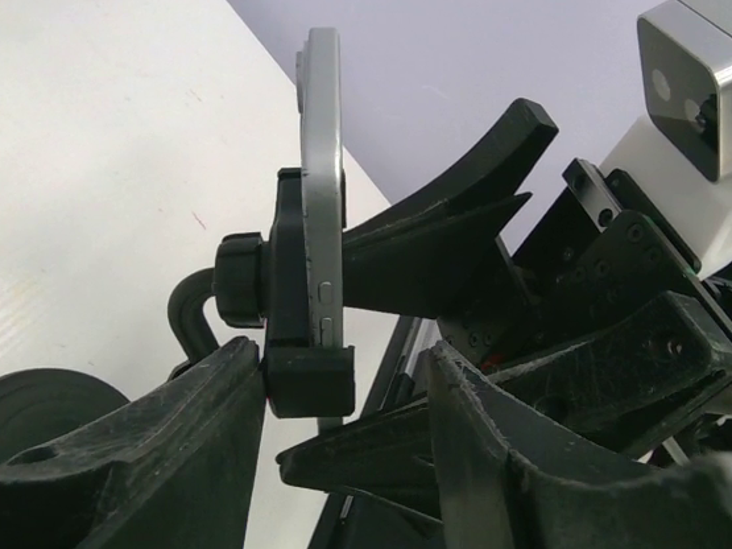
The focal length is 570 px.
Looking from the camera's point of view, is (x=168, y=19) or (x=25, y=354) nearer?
(x=25, y=354)

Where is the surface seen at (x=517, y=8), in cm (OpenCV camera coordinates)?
(16.7, -29.3, 63.4)

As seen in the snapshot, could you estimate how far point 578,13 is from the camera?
2.040 ft

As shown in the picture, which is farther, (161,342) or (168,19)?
(168,19)

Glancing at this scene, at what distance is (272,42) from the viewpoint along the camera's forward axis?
2.352ft

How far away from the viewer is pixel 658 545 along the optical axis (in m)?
0.036

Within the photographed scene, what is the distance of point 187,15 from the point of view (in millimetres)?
588

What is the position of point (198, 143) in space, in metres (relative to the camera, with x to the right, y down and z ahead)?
(-0.147, -0.115, 0.503)

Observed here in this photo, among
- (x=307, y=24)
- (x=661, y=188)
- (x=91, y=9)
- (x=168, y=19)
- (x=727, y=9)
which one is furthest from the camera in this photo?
(x=307, y=24)

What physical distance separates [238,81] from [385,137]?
0.700 feet

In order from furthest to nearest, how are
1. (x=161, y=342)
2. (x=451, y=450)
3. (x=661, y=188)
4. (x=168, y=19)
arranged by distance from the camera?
(x=168, y=19), (x=161, y=342), (x=661, y=188), (x=451, y=450)

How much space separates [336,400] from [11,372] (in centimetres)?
23.2

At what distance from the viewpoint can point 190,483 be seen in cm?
8.6

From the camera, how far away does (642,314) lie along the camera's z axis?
146 mm

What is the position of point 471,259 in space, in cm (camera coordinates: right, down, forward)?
(4.2, -0.6, 23.2)

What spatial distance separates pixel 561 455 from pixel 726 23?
128 mm

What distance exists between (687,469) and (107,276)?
0.383 m

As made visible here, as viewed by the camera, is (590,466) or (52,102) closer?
(590,466)

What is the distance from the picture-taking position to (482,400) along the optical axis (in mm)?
97

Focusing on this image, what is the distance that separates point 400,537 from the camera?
0.449 metres

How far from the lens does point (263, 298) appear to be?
169 millimetres

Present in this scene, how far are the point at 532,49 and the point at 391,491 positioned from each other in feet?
1.965

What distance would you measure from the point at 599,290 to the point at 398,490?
8.8cm
